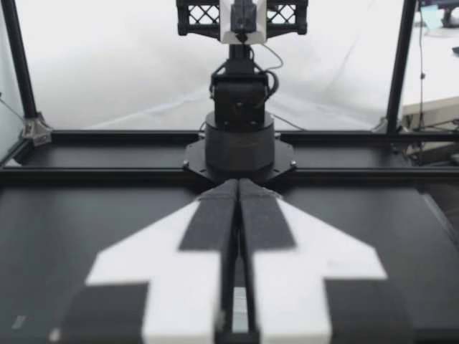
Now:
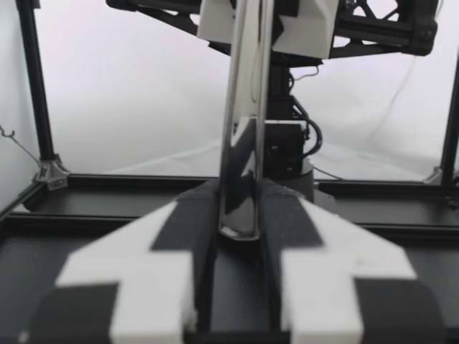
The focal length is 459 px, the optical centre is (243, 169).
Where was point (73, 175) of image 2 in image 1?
[56, 131]
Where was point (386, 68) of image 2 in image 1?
[340, 28]
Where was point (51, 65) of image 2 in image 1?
[28, 27]
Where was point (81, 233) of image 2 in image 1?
[71, 183]
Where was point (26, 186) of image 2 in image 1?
[13, 142]
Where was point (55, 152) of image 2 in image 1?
[38, 110]
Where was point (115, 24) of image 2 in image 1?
out of view
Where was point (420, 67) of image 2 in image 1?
[370, 27]
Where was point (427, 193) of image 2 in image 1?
[373, 141]
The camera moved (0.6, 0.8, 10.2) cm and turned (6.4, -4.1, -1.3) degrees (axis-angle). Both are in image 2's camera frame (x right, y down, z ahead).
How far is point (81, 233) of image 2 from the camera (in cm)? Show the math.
Match in image 1: (71, 183)
Lens distortion: small
Without the rotation = (71, 183) rotated by (-6.4, 4.1, 1.3) degrees = (105, 230)
Parallax in x = 105 - 81 = 24 px
Pixels from centre = 105 - 243 = -138 px
Depth = (focal length × move right - pixels from centre × move ahead) / parallax = (459 × 0.6 - (-138) × 10.2) / 24 = (275.4 - (-1407.6)) / 24 = 1683 / 24 = 70.1 cm
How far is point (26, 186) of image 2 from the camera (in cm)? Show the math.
Match in image 1: (13, 142)
Lens distortion: small
Without the rotation = (13, 142) rotated by (-6.4, 4.1, 1.3) degrees = (53, 189)
Parallax in x = 53 - 26 = 27 px
Pixels from centre = 53 - 243 = -190 px
Depth = (focal length × move right - pixels from centre × move ahead) / parallax = (459 × 0.6 - (-190) × 10.2) / 27 = (275.4 - (-1938)) / 27 = 2213.4 / 27 = 82.0 cm
